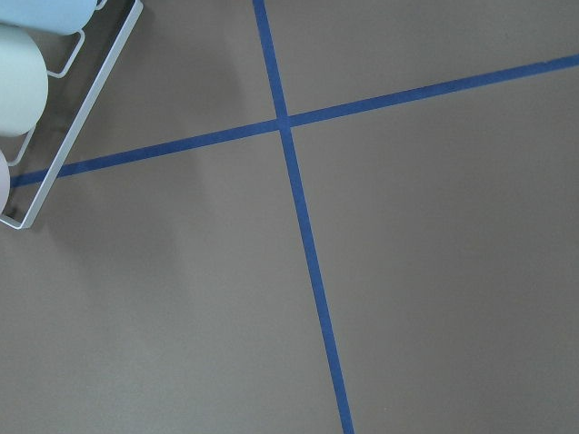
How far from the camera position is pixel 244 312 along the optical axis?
38.5 cm

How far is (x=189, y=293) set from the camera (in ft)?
1.26

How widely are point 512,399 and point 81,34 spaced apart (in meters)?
0.51

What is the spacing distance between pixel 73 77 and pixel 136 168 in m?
0.10

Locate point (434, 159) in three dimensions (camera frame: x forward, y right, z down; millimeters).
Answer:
(375, 128, -51)

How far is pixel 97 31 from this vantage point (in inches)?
14.63

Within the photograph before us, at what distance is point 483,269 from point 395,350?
0.11m

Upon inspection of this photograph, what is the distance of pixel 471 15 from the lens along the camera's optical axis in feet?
1.21

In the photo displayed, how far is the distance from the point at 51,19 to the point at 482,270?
387 mm

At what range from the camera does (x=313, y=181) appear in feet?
1.24

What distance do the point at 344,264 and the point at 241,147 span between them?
5.53 inches

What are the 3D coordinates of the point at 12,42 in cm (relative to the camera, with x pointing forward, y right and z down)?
(26.8, -17.6, -11.1)

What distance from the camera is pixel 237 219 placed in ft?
1.25

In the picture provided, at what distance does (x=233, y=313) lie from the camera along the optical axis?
386 millimetres

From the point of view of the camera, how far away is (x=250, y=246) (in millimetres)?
382

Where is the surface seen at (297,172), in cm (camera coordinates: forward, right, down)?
(37.8, 0.7, -3.9)

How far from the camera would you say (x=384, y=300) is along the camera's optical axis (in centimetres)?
38.2

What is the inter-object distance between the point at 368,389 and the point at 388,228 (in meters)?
0.15
